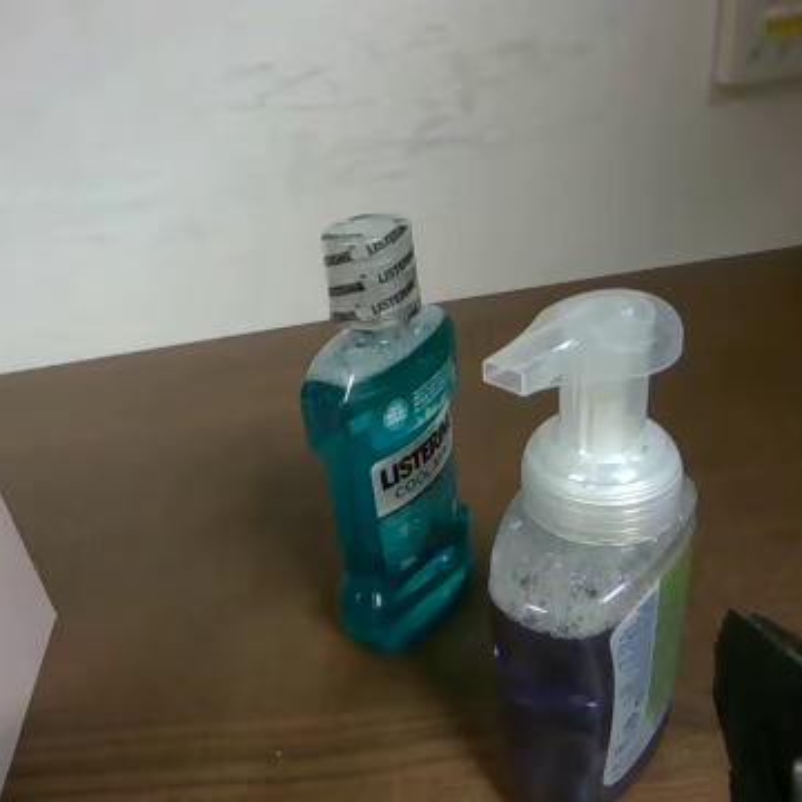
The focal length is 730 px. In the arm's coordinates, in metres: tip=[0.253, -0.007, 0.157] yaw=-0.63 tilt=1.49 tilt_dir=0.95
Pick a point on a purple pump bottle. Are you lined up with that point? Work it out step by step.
Purple pump bottle: at (593, 602)
Spot straight below the gripper: below the image
Offset right in the image ≈ 0.063 m
Offset up in the image ≈ 0.072 m
Image right, in the arm's axes = (cos(yaw), sin(yaw)) = (cos(-0.63), sin(-0.63)) = (0.808, -0.589)
Image up, in the arm's axes = (-sin(yaw), cos(yaw)) = (0.589, 0.808)
Move = offset right × image right + offset up × image up = 0.063 × (0.808, -0.589) + 0.072 × (0.589, 0.808) = (0.093, 0.021) m
Goal = tip + move = (0.253, -0.007) + (0.093, 0.021) = (0.346, 0.014) m
Length of the move = √(0.093² + 0.021²) = 0.095 m
Lined up (within 0.02 m)? 0.095 ≥ 0.02, so no
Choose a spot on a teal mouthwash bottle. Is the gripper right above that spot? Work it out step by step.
Teal mouthwash bottle: at (384, 446)
Spot straight below the gripper: below the image
Offset right in the image ≈ 0.015 m
Offset up in the image ≈ 0.153 m
Image right, in the arm's axes = (cos(yaw), sin(yaw)) = (cos(-0.63), sin(-0.63)) = (0.808, -0.589)
Image up, in the arm's axes = (-sin(yaw), cos(yaw)) = (0.589, 0.808)
Move = offset right × image right + offset up × image up = 0.015 × (0.808, -0.589) + 0.153 × (0.589, 0.808) = (0.102, 0.115) m
Goal = tip + move = (0.253, -0.007) + (0.102, 0.115) = (0.355, 0.108) m
Length of the move = √(0.102² + 0.115²) = 0.154 m
Lined up (within 0.02 m)? 0.154 ≥ 0.02, so no
